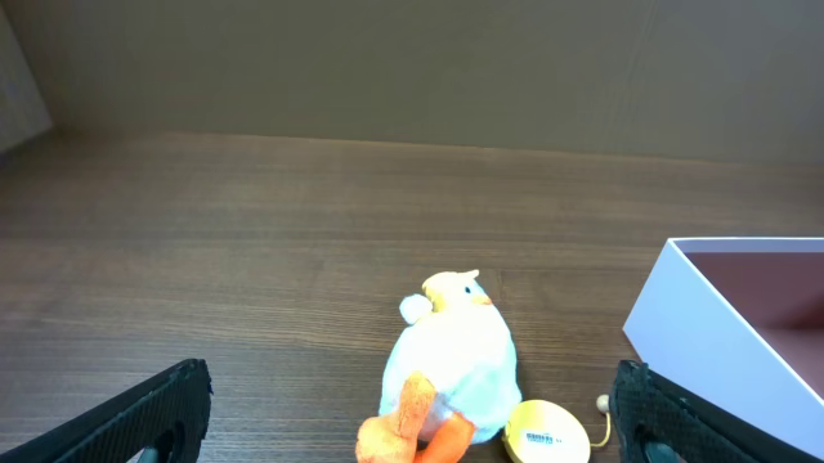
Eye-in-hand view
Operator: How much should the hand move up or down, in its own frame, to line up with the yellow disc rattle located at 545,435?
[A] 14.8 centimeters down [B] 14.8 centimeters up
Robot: A
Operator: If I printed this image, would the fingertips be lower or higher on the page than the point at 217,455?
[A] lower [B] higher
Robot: B
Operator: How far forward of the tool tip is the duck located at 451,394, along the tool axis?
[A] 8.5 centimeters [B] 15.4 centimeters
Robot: A
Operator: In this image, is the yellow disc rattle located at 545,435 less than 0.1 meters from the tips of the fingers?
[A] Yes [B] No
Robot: B
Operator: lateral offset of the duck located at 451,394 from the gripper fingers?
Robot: 2.0 centimeters right
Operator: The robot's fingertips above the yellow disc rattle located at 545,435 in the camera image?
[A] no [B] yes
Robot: B
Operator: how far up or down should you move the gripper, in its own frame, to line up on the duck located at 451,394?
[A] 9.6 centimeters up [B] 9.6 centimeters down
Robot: B
